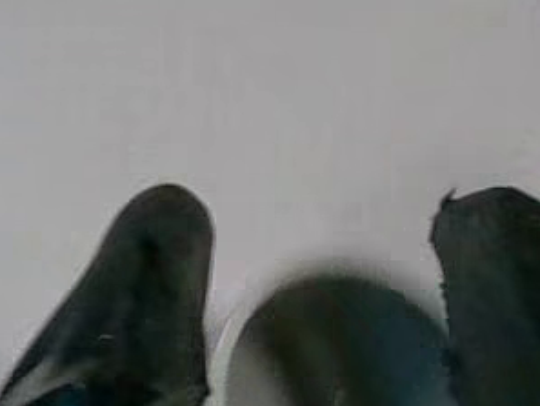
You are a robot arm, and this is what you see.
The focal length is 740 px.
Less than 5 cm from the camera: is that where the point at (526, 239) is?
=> No
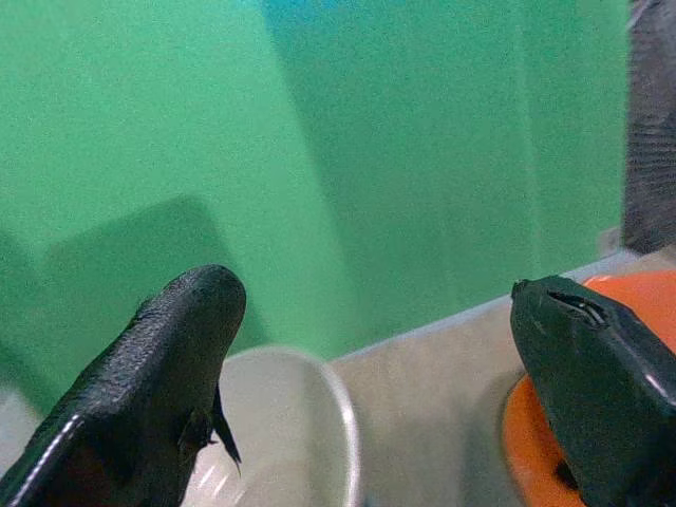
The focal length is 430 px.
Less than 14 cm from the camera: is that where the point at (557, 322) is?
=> Yes
